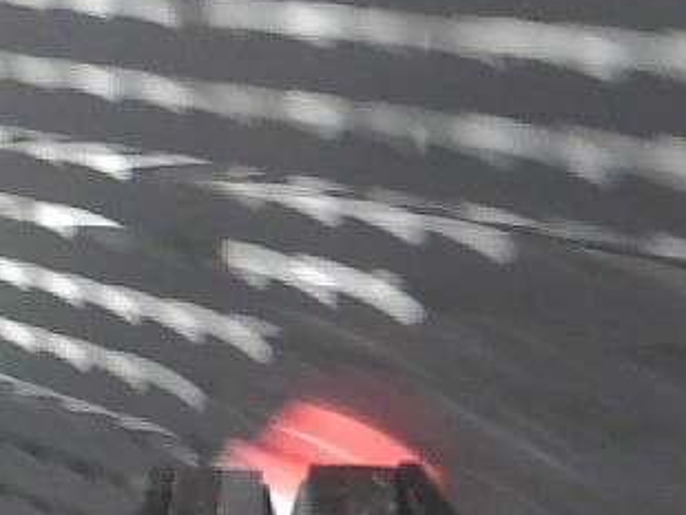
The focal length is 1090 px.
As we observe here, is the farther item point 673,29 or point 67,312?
point 67,312

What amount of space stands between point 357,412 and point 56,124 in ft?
0.283

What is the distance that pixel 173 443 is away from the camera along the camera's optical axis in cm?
23.7

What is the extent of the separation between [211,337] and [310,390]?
24 millimetres

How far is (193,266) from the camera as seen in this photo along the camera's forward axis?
0.719 ft

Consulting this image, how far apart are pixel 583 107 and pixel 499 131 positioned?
1.4 centimetres

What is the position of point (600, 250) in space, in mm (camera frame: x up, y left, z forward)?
(1, -41, 177)

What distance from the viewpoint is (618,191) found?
0.565ft

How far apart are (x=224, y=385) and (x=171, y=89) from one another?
0.062 metres

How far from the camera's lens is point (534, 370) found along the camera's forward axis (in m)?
0.189

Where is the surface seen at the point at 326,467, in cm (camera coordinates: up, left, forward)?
(-2.2, 0.2, 11.2)

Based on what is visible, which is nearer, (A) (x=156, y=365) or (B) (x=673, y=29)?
(B) (x=673, y=29)

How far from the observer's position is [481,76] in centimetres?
17.7

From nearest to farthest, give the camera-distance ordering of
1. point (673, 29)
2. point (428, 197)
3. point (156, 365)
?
point (673, 29)
point (428, 197)
point (156, 365)

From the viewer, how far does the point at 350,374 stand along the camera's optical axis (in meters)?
0.208

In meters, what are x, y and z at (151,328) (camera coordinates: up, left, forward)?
(-0.015, 0.041, 0.230)

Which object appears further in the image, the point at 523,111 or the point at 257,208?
the point at 257,208

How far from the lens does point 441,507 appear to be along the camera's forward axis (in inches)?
4.03

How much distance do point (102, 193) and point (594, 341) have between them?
0.104 meters

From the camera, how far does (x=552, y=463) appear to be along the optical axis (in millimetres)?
193

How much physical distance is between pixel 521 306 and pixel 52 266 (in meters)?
0.109

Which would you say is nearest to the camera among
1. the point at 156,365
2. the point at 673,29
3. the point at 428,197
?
the point at 673,29

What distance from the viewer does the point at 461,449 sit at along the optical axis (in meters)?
0.201
